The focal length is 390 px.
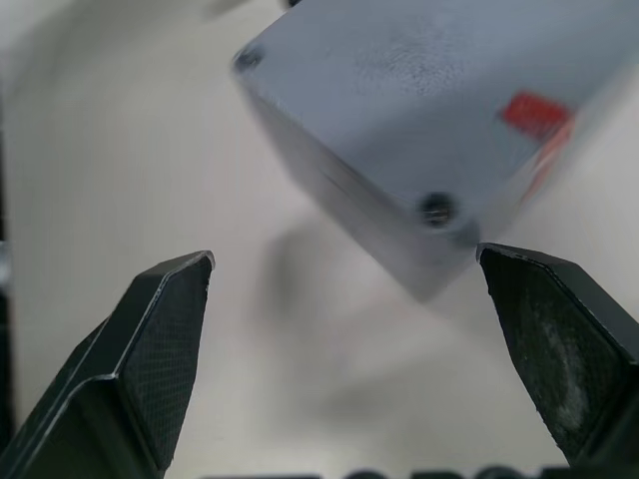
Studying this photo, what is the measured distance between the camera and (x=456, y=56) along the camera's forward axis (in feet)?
0.301

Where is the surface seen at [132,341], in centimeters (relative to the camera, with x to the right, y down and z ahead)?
(-2.9, 1.6, 6.1)

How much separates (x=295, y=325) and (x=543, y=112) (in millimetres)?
91

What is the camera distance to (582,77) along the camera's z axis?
0.083 metres

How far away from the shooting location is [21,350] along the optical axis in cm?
15.5

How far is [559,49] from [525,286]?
0.053m

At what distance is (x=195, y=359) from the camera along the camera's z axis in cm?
8.7

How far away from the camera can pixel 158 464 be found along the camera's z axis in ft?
0.220

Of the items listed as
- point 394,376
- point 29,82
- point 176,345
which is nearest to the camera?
point 176,345

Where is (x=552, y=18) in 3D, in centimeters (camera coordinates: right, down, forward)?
(5.3, -5.1, 9.0)

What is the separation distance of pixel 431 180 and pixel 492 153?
13mm

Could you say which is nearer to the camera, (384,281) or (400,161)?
(400,161)

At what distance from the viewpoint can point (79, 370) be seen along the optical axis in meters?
0.057

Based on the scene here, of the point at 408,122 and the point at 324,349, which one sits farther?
the point at 324,349

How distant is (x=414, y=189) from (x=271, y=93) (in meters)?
0.044

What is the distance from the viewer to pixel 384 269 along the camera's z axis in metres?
0.131

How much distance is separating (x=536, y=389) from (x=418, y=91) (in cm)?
6.8

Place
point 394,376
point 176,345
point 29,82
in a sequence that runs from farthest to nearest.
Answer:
1. point 29,82
2. point 394,376
3. point 176,345

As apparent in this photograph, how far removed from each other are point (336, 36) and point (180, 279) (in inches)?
2.79

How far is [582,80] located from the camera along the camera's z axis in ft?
0.271

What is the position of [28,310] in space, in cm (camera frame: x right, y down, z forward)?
(-12.0, 3.0, 16.1)

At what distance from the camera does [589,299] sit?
0.215ft

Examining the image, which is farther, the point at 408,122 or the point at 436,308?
the point at 436,308
